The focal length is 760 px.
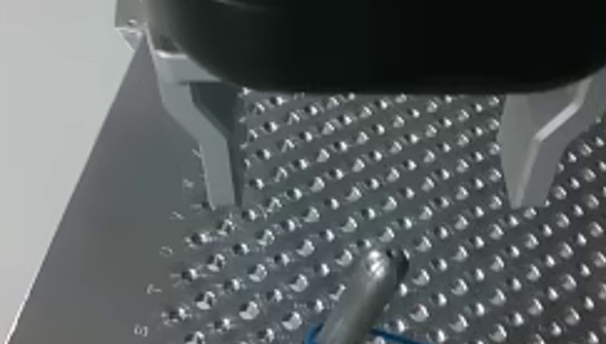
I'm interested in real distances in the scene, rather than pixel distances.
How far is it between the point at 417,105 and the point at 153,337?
0.209 meters

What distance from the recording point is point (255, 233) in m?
0.369

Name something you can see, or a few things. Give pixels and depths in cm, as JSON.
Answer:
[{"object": "metal post", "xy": [345, 330], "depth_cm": 20.9}]

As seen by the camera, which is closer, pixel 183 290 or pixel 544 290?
pixel 183 290

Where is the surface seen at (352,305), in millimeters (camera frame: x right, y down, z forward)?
(13, 35, 199)

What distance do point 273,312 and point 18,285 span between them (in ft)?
0.362

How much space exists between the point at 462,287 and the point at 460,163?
81 mm

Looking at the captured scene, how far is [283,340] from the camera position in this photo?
34.0 cm

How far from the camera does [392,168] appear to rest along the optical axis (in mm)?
415

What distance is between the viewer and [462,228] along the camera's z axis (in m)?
0.402

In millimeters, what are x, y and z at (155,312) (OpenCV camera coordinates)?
(-64, 61, 334)

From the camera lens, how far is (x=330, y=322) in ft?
0.707

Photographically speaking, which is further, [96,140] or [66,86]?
[66,86]

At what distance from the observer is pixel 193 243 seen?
1.178ft

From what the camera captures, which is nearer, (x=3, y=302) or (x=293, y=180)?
(x=3, y=302)

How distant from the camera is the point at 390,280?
0.186 meters

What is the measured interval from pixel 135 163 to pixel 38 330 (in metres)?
0.095

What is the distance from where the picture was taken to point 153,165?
37.8cm
